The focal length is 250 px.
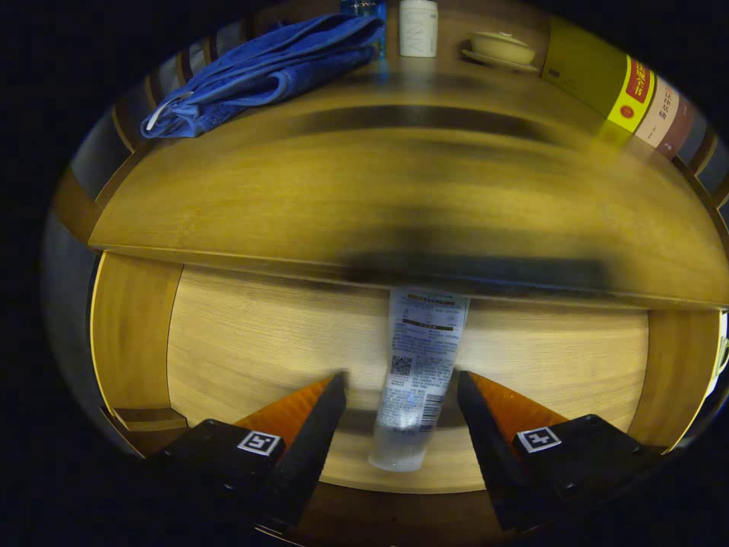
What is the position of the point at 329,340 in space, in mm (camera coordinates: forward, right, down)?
(146, -22, 46)

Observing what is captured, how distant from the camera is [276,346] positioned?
153 mm

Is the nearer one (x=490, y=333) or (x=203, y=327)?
(x=490, y=333)

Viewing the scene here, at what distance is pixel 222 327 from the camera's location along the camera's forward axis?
0.161m

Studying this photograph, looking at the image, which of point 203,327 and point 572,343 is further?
point 203,327

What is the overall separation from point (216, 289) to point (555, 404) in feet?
0.887

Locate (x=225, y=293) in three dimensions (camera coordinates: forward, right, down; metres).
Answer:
(0.160, -0.101, 0.015)

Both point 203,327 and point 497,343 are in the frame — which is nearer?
point 497,343

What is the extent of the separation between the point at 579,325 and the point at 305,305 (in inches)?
7.12

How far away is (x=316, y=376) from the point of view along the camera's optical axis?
0.148 m

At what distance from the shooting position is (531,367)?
0.406 feet

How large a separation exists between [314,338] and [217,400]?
0.424 feet

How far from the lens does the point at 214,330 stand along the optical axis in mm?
163

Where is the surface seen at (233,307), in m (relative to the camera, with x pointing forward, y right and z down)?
(0.159, -0.094, 0.026)

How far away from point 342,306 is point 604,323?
0.184m

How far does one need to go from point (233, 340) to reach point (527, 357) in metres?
0.203

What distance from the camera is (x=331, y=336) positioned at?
0.146 meters

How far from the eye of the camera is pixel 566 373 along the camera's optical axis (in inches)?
4.62

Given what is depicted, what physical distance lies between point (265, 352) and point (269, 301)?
4.1cm

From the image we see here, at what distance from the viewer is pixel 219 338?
16.2cm

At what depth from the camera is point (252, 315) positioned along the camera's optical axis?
15.6cm
